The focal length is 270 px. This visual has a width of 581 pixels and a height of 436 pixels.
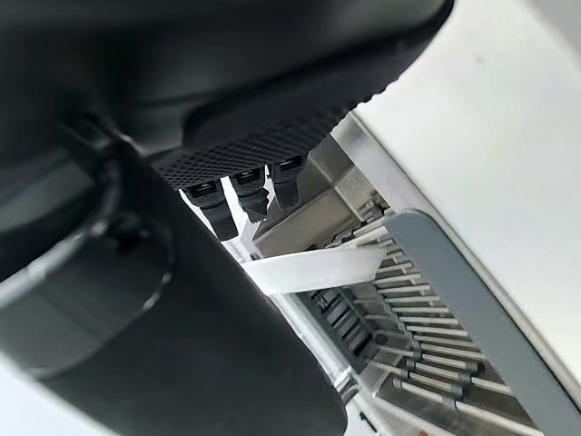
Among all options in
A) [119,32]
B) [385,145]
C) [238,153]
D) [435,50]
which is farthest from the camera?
[385,145]

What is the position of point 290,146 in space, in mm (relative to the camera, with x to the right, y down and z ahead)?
(0, -23, 80)

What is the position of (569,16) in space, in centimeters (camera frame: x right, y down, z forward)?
(7.8, -5.9, 7.3)

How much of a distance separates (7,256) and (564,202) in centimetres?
15.0

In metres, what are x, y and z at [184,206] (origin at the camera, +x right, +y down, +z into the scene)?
(-0.024, -0.005, 0.061)

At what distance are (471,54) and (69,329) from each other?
148mm

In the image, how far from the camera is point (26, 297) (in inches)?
1.59

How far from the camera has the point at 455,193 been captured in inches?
5.51

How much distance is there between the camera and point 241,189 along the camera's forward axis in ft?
0.474

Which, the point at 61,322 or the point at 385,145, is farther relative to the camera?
the point at 385,145

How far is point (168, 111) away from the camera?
0.052 m

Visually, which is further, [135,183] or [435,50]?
[435,50]

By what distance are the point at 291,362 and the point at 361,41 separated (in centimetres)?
7.6

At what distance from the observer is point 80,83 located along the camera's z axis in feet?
0.136

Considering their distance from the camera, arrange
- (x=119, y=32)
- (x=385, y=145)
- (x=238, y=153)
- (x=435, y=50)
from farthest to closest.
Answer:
(x=385, y=145) > (x=435, y=50) > (x=238, y=153) > (x=119, y=32)

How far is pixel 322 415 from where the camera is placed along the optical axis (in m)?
0.080

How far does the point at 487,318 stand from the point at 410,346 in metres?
0.316

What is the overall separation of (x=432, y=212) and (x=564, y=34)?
0.097 metres

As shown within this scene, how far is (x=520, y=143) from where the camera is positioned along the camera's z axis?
0.333 feet

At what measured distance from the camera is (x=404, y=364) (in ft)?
1.364

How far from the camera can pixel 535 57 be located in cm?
8.6

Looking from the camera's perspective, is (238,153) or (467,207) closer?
(238,153)
